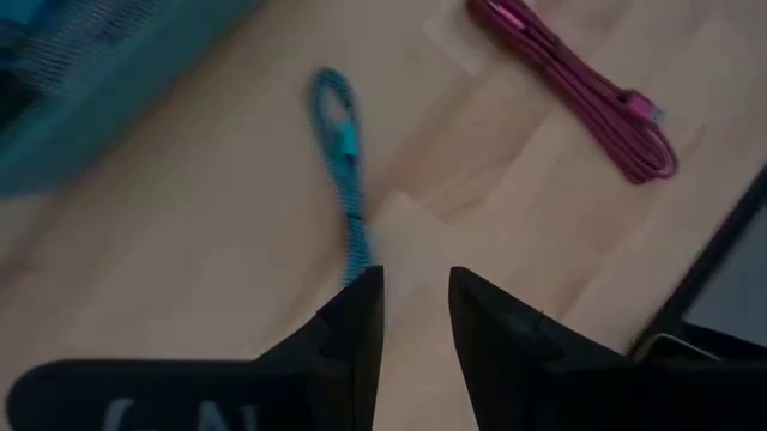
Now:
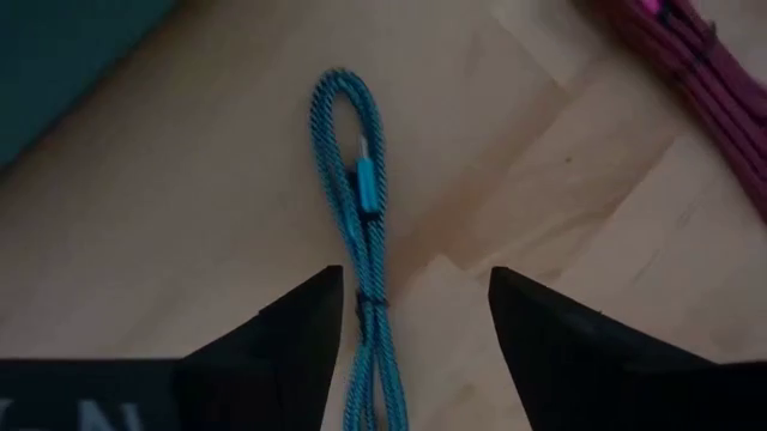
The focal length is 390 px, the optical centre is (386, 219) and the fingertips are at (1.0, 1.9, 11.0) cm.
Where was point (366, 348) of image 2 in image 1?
[355, 251]
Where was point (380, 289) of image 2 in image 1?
[362, 209]
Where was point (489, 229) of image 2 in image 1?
[430, 173]
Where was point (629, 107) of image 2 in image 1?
[516, 90]
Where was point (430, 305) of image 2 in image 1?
[395, 226]
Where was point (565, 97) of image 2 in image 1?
[474, 83]
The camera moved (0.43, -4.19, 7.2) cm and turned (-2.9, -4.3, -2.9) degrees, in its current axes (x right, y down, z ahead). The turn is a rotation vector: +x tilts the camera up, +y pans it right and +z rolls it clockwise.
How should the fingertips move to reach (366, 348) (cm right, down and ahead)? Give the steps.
Match in image 1: (355, 251)
Lens distortion: small
Corrected for the turn = (355, 251) rotated by (2.9, 4.3, 2.9) degrees = (383, 230)
Parallax in y = 230 - 348 = -118 px
Pixels from centre = 230 - 219 = 11 px
Depth = (focal length × move down - pixels from centre × move ahead) / parallax = (390 × (-4.19) - 11 × 7.2) / (-118) = (-1634.1 - 79.2) / (-118) = -1713.3 / (-118) = 14.5 cm
Right of the camera = (x - centre x) × depth / focal length = (366 - 386) × 14.5 / 390 = -0.7 cm
Down from the camera = (y - centre y) × depth / focal length = (348 - 219) × 14.5 / 390 = 4.8 cm
From the fingertips = (right, down, depth) - fingertips = (-0.7, 4.8, 14.5) - (1.0, 1.9, 11.0) = (-1.7, 2.9, 3.5) cm
Between the fingers? no
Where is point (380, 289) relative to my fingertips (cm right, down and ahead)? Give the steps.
Match in image 1: (362, 209)
Lens distortion: small
Corrected for the turn = (362, 209) rotated by (2.9, 4.3, 2.9) degrees = (392, 189)
Parallax in y = 189 - 289 = -100 px
Pixels from centre = 189 - 219 = -30 px
Depth = (focal length × move down - pixels from centre × move ahead) / parallax = (390 × (-4.19) - (-30) × 7.2) / (-100) = (-1634.1 - (-216)) / (-100) = -1418.1 / (-100) = 14.2 cm
Right of the camera = (x - centre x) × depth / focal length = (380 - 386) × 14.2 / 390 = -0.2 cm
Down from the camera = (y - centre y) × depth / focal length = (289 - 219) × 14.2 / 390 = 2.5 cm
From the fingertips = (right, down, depth) - fingertips = (-0.2, 2.5, 14.2) - (1.0, 1.9, 11.0) = (-1.2, 0.6, 3.2) cm
Between the fingers? no
